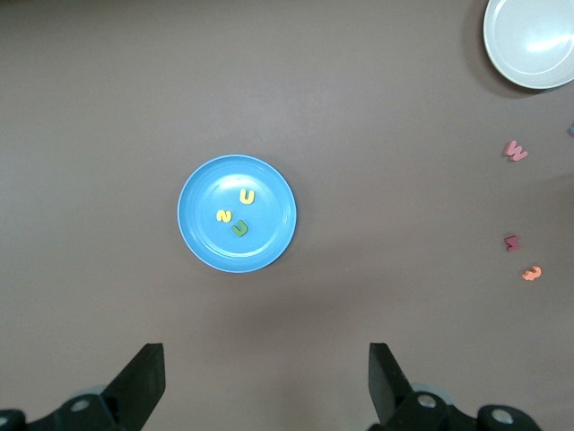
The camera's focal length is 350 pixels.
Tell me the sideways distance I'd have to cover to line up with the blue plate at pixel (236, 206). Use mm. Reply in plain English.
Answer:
Roughly 81 mm to the left.
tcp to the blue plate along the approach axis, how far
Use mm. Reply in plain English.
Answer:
Still 432 mm.
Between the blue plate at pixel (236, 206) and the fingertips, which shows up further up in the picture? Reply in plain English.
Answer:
The blue plate at pixel (236, 206) is further up in the picture.
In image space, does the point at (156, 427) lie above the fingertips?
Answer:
No.
